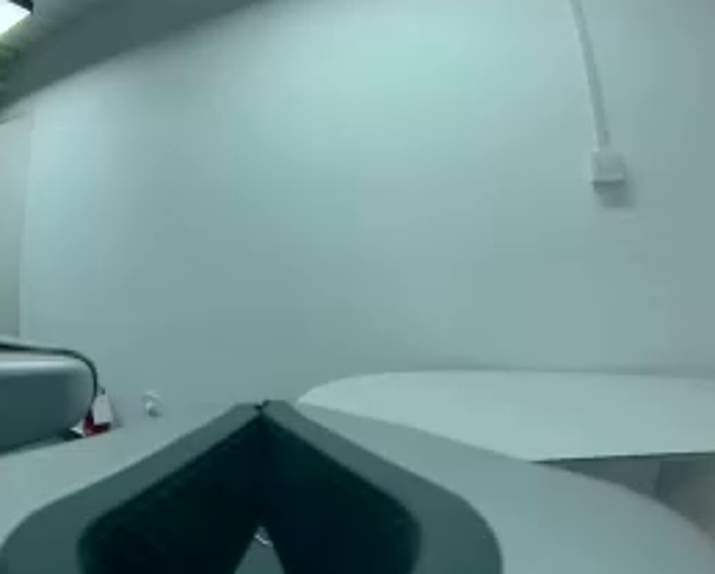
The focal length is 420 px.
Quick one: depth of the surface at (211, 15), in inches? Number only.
58.8

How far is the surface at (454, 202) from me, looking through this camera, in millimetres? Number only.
1261

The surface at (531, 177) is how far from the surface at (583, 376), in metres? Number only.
0.577

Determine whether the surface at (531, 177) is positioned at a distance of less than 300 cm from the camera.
Yes.

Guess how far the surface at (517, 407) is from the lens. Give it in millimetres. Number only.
972

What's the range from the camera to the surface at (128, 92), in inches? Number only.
66.4

